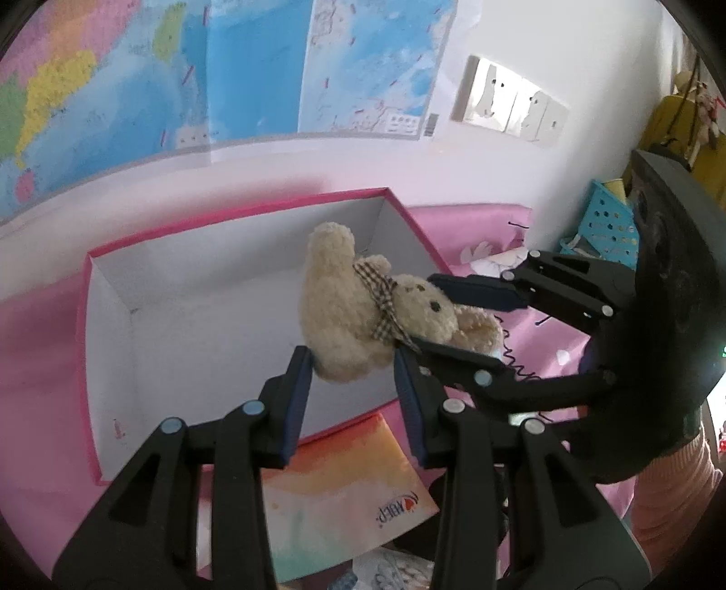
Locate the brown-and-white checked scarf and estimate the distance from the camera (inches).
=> (381,300), 5.1 in
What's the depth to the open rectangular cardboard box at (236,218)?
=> 8.1 in.
